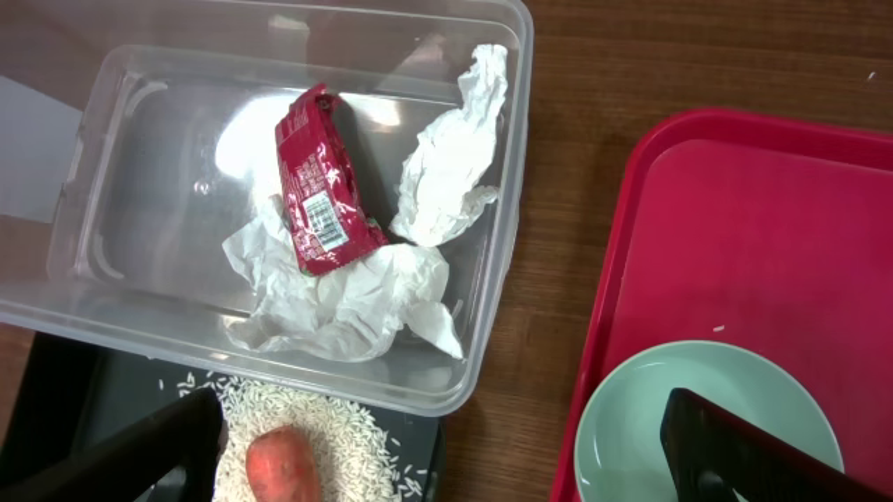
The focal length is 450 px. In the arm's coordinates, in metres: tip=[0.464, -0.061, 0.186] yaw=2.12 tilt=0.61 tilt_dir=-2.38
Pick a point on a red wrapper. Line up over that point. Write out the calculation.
Red wrapper: at (336, 236)
Where the gripper would land: (476, 368)
Gap right in the image ≈ -0.086 m
Gap up in the image ≈ 0.065 m
Image right, in the arm's axes = (cos(yaw), sin(yaw)) = (cos(2.12), sin(2.12)) = (-0.522, 0.853)
Image up, in the arm's axes = (-sin(yaw), cos(yaw)) = (-0.853, -0.522)
Move = gap right × image right + gap up × image up = -0.086 × (-0.522, 0.853) + 0.065 × (-0.853, -0.522) = (-0.011, -0.107) m
New position = tip + move = (0.464, -0.061) + (-0.011, -0.107) = (0.453, -0.168) m
Length of the move = √((-0.011)² + (-0.107)²) = 0.108 m
Lined up before the move (within 0.02 m)? 0.108 ≥ 0.02, so no
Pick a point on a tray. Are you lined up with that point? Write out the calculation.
Tray: at (748, 257)
Where the gripper would land: (476, 368)
Gap right in the image ≈ 0.152 m
Gap up in the image ≈ 0.056 m
Image right, in the arm's axes = (cos(yaw), sin(yaw)) = (cos(2.12), sin(2.12)) = (-0.522, 0.853)
Image up, in the arm's axes = (-sin(yaw), cos(yaw)) = (-0.853, -0.522)
Move = gap right × image right + gap up × image up = 0.152 × (-0.522, 0.853) + 0.056 × (-0.853, -0.522) = (-0.127, 0.100) m
New position = tip + move = (0.464, -0.061) + (-0.127, 0.100) = (0.337, 0.039) m
Length of the move = √((-0.127)² + 0.100²) = 0.162 m
Lined up (within 0.02 m)? 0.162 ≥ 0.02, so no
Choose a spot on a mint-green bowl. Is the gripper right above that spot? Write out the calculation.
Mint-green bowl: at (621, 467)
Where the gripper would land: (476, 368)
Gap right in the image ≈ 0.076 m
Gap up in the image ≈ -0.065 m
Image right, in the arm's axes = (cos(yaw), sin(yaw)) = (cos(2.12), sin(2.12)) = (-0.522, 0.853)
Image up, in the arm's axes = (-sin(yaw), cos(yaw)) = (-0.853, -0.522)
Move = gap right × image right + gap up × image up = 0.076 × (-0.522, 0.853) + (-0.065) × (-0.853, -0.522) = (0.016, 0.099) m
New position = tip + move = (0.464, -0.061) + (0.016, 0.099) = (0.480, 0.038) m
Length of the move = √(0.016² + 0.099²) = 0.100 m
Lined up (within 0.02 m)? 0.100 ≥ 0.02, so no
